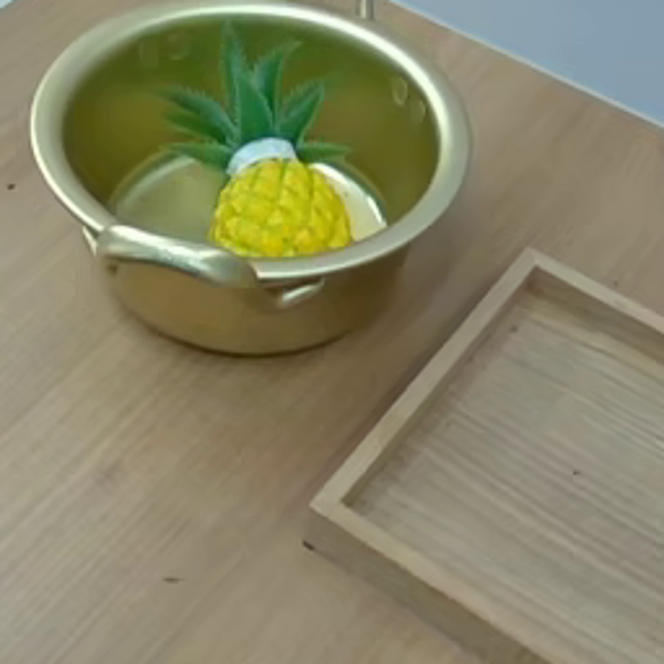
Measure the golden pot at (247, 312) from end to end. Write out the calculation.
Real size: about 15.6 cm
Endpoints: (168, 4), (364, 321)
Size in the image = sqrt((364 - 168)^2 + (321 - 4)^2) = 373 px
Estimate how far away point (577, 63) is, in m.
0.517
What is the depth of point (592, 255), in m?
0.455
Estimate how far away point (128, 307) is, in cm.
40.5
